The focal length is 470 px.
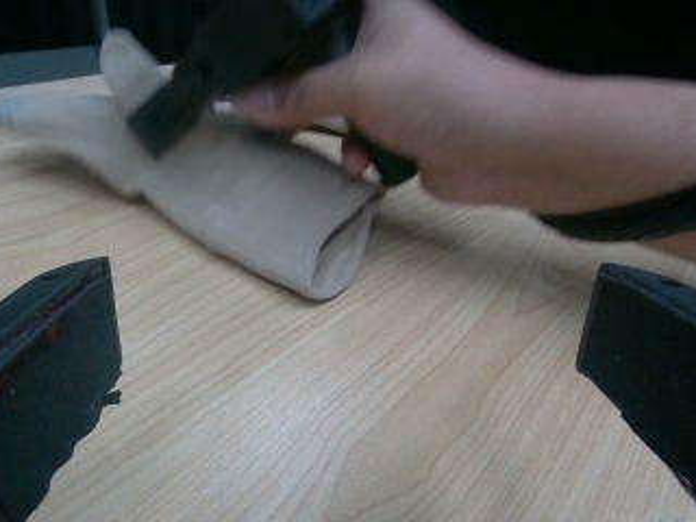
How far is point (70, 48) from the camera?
1.469m

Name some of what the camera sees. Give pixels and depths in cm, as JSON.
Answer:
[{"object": "glove", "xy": [257, 205], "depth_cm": 23.3}]

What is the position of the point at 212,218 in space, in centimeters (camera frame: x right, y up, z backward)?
(-6.9, 2.1, -23.4)

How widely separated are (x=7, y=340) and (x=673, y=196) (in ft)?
0.656

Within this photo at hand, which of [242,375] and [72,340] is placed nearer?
[72,340]

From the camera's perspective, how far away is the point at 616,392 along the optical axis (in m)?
0.088

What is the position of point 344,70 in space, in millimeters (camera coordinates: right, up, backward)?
(-2, 78, -194)

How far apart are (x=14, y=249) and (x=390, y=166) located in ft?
0.604

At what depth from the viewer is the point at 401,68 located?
0.617 ft

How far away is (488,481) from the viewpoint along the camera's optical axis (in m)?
0.146

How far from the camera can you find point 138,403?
0.150m

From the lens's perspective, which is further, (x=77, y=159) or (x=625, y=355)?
(x=77, y=159)

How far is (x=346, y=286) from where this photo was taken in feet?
0.710

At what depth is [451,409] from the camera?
167 mm

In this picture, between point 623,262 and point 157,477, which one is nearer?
point 157,477

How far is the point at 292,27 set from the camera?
18.1cm

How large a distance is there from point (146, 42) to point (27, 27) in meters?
0.370

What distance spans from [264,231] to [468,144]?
3.92 inches
